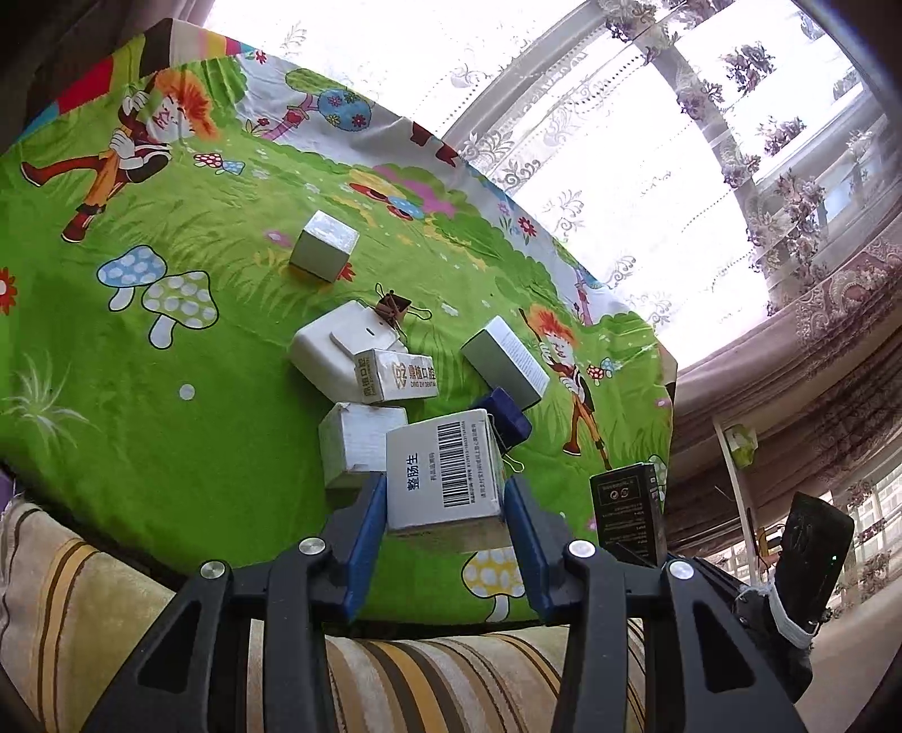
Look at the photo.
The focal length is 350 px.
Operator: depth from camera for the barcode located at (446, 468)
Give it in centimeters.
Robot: Depth: 11.5 centimeters.
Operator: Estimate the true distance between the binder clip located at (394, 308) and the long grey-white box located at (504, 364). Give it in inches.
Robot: About 4.4 inches apart.
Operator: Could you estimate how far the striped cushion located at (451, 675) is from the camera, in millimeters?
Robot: Somewhere near 116 millimeters.
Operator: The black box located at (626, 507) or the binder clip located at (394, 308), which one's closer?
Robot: That would be the black box.
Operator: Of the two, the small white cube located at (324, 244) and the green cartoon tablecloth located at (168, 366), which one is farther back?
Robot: My answer is the small white cube.
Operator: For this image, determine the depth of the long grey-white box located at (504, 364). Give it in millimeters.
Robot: I'd say 310 millimeters.
